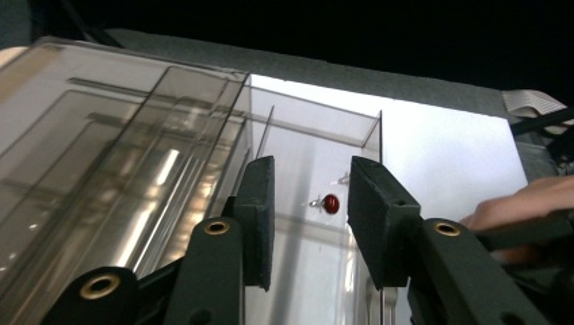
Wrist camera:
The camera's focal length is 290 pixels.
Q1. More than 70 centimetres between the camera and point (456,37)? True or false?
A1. True.

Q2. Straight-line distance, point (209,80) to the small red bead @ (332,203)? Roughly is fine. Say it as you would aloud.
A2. Thirteen centimetres.

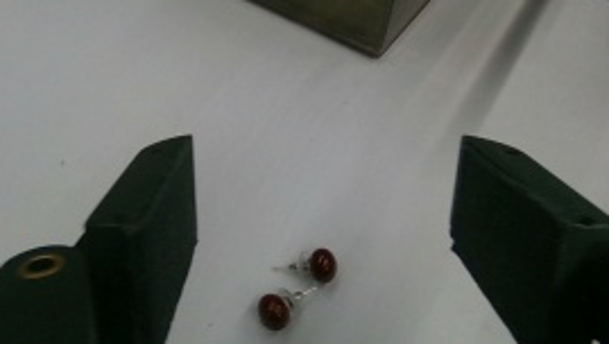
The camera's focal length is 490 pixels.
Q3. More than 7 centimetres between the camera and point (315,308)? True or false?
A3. True.

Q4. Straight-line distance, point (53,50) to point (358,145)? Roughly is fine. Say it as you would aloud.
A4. Fifteen centimetres.

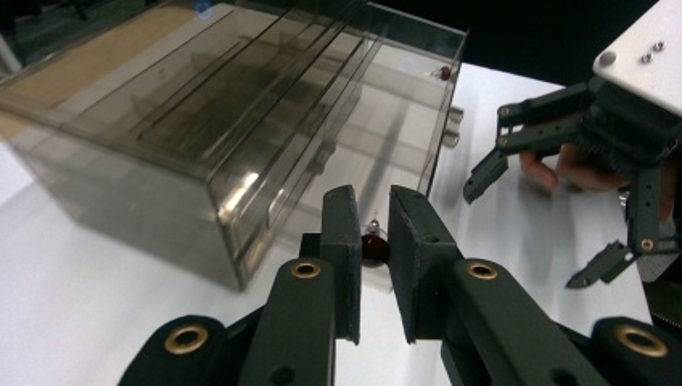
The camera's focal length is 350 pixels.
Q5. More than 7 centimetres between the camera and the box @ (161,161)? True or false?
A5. True.

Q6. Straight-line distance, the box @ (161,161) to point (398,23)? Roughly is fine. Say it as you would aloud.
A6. Twenty-three centimetres.

